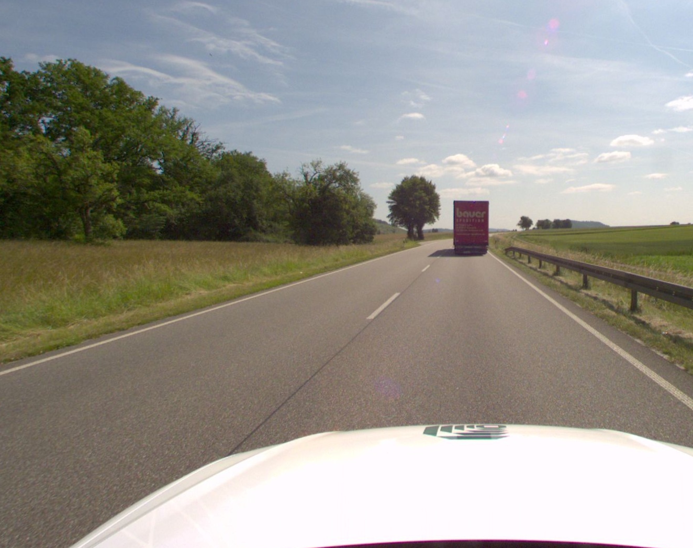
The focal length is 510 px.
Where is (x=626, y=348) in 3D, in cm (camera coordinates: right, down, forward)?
(369, 99, 614)

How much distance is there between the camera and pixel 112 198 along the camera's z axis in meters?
38.5

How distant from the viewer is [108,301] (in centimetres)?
1322

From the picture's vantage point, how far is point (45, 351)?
8419 mm

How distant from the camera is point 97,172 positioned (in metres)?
37.2

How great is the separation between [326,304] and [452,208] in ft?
81.4

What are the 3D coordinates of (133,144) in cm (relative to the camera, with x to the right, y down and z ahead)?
(-2742, -1738, 7496)

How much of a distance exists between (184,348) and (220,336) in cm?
92

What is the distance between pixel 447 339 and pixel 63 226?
45.7 meters

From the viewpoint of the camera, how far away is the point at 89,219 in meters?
39.5

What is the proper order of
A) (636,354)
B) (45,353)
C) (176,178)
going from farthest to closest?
(176,178) > (45,353) > (636,354)

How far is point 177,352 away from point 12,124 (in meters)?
66.9

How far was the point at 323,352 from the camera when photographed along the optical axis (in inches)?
278

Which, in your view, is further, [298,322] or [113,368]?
[298,322]

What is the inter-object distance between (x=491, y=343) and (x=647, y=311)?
12.8 feet

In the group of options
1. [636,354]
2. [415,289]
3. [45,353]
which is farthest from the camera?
[415,289]

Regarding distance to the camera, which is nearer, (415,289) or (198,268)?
(415,289)

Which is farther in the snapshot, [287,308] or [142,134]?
[142,134]

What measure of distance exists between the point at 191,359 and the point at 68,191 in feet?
119

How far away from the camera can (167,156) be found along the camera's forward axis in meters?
76.9

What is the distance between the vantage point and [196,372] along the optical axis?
6.45m

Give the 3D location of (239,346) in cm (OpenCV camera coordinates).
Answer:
(-141, 99, 789)

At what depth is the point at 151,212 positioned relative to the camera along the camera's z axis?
8247cm
